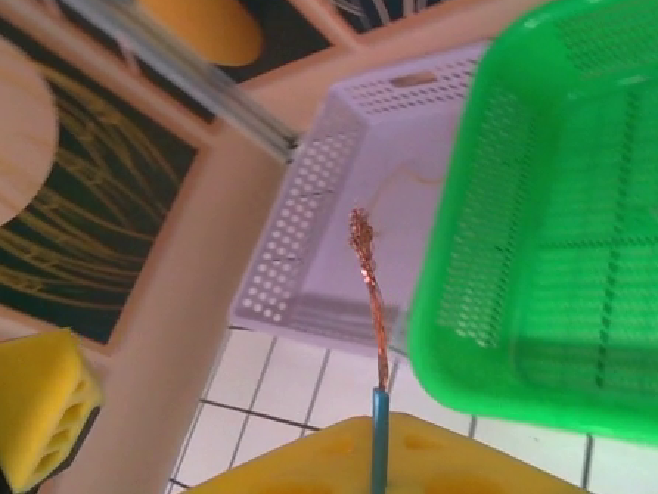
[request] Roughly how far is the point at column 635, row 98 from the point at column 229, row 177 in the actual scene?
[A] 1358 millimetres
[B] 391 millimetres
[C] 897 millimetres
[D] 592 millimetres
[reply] [D]
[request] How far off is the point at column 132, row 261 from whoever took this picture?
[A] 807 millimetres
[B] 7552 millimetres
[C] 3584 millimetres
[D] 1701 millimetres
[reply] [A]
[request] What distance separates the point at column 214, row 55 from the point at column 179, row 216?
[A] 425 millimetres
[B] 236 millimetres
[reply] [B]
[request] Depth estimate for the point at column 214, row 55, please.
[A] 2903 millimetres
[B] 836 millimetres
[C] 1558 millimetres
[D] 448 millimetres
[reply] [B]
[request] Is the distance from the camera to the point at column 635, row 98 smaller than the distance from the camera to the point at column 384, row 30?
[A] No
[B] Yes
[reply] [B]
